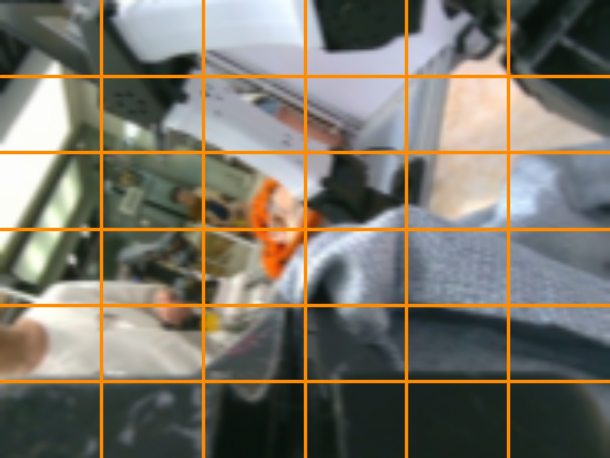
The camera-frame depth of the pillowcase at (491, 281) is 0.126 m.
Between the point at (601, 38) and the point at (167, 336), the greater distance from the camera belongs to the point at (167, 336).
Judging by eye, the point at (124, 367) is 0.981 m from the camera.
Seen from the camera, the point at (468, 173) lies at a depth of 0.514 m.
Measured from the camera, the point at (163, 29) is 0.365 m away.
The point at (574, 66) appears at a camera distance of 0.218 m.
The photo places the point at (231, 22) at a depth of 0.344 m.
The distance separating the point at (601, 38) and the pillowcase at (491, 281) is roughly 0.170 m.
